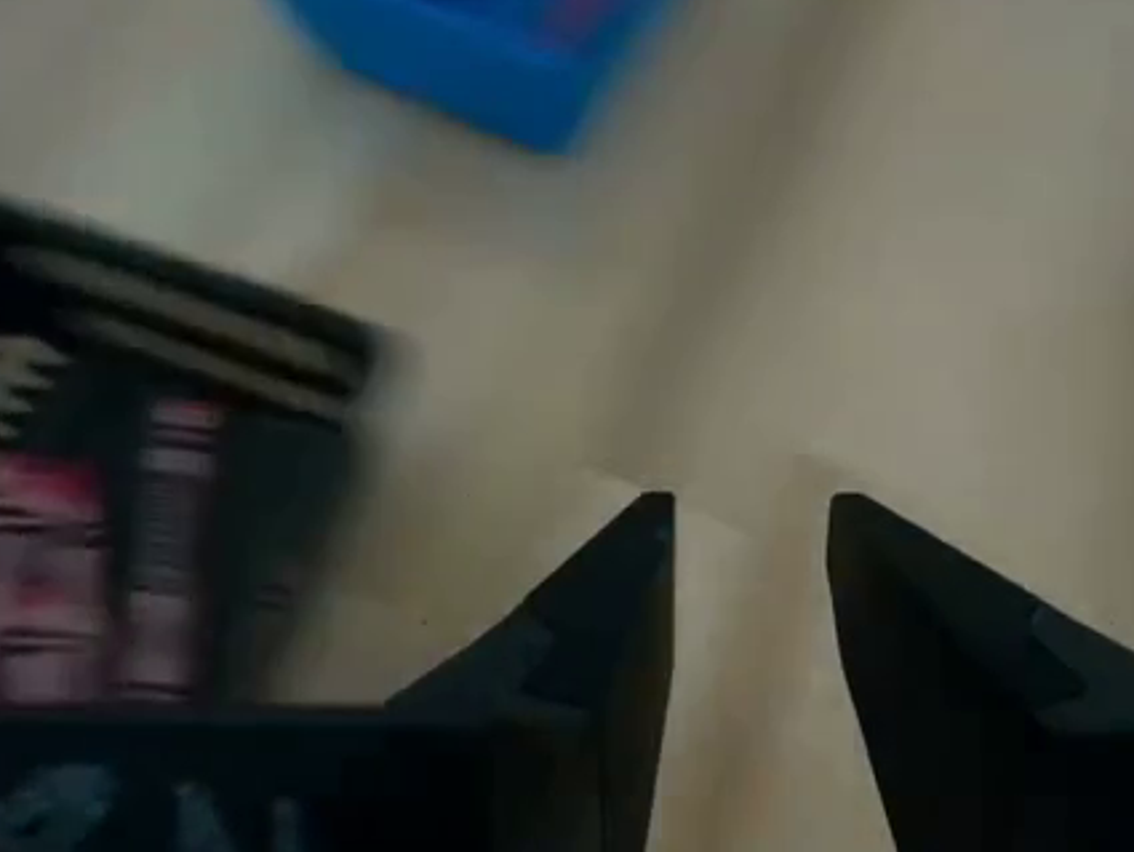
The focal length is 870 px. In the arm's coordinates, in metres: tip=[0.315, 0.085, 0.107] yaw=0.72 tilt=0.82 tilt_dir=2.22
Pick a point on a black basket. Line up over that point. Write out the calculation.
Black basket: pixel (84, 474)
Going straight down, the gripper lands at: (698, 674)
Error right in the image ≈ -0.152 m
Error up in the image ≈ 0.045 m
Image right, in the arm's axes = (cos(yaw), sin(yaw)) = (cos(0.72), sin(0.72)) = (0.752, 0.659)
Image up, in the arm's axes = (-sin(yaw), cos(yaw)) = (-0.659, 0.752)
Move = error right × image right + error up × image up = -0.152 × (0.752, 0.659) + 0.045 × (-0.659, 0.752) = (-0.144, -0.066) m
Target = tip + move = (0.315, 0.085) + (-0.144, -0.066) = (0.171, 0.019) m
Length of the move = √((-0.144)² + (-0.066)²) = 0.158 m
Already lined up (within 0.02 m)? 0.158 ≥ 0.02, so no
